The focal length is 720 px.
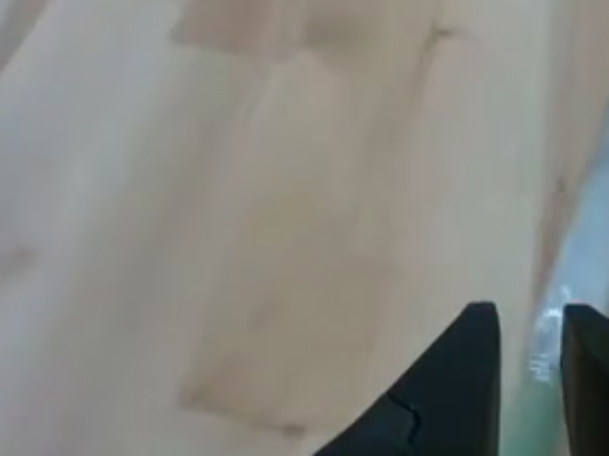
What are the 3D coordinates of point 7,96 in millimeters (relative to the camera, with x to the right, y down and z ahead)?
(-90, -41, 247)

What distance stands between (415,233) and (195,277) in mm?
64

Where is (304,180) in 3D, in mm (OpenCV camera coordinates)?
(1, -15, 228)

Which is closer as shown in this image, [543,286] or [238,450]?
[238,450]

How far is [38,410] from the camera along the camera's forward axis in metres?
0.194

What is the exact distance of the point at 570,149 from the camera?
0.233 metres

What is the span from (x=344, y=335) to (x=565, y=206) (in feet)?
0.274

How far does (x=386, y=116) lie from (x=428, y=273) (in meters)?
0.061

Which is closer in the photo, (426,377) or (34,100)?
(426,377)

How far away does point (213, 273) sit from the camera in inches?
8.36

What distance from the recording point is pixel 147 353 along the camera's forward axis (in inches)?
7.90

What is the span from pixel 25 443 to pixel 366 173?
11.6 centimetres

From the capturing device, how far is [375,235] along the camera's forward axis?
217mm

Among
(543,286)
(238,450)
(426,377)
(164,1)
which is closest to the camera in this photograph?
(426,377)

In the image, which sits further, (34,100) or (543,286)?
(34,100)

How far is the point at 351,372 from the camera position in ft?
0.639

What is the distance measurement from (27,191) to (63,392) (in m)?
0.064

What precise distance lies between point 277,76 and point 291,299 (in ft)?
0.278

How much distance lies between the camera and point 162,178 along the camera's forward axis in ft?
0.754

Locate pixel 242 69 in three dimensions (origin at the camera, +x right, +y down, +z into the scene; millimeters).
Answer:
(-20, -54, 253)

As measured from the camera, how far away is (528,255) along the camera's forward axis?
21.2 cm

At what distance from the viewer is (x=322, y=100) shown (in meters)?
0.246

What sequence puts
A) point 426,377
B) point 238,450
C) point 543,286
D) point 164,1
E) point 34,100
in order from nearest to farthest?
1. point 426,377
2. point 238,450
3. point 543,286
4. point 34,100
5. point 164,1
